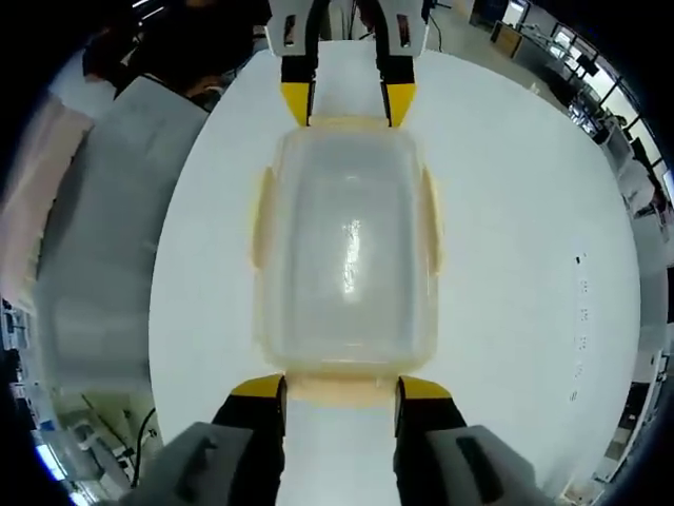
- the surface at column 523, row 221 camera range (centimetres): 19.5
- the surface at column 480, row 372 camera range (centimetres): 17.0
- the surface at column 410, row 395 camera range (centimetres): 8.2
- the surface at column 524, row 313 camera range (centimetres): 17.7
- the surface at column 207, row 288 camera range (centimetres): 20.1
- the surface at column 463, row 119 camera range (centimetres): 22.8
